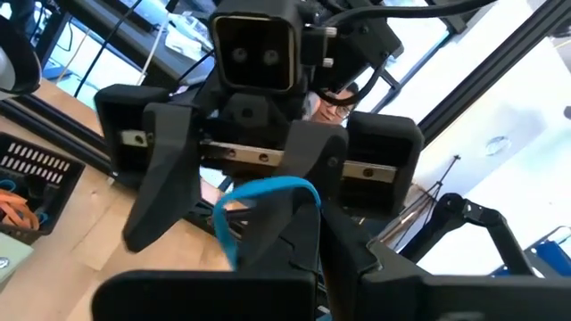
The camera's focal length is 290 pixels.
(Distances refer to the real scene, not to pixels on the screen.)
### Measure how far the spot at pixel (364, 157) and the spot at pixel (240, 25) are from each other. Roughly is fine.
Around 9 cm, point to point.

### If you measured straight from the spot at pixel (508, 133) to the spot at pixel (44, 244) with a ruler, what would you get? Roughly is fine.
That's roughly 347 cm.

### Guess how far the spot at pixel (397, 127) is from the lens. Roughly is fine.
About 15 cm from the camera.

